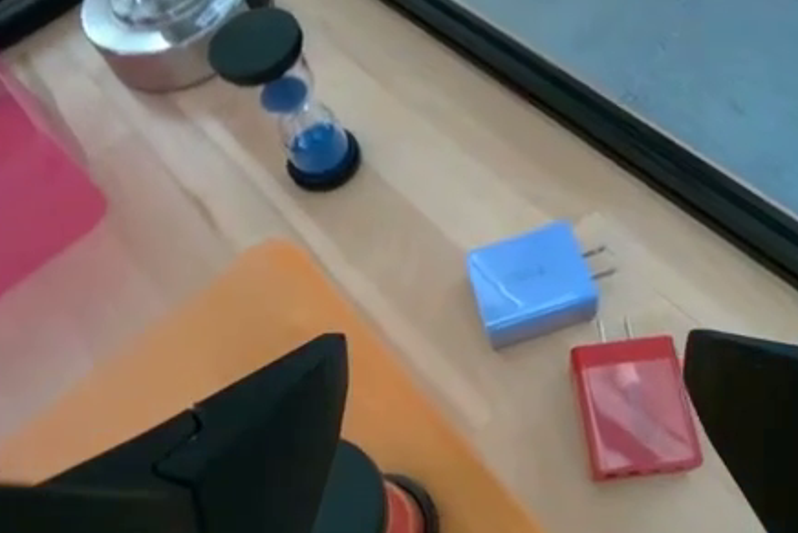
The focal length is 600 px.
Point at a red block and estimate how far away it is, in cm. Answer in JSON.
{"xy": [636, 409], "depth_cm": 25.1}
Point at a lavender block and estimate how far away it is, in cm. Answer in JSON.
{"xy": [529, 282], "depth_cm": 28.5}
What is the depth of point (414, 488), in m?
0.268
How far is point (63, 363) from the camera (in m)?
0.329
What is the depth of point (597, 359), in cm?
26.4
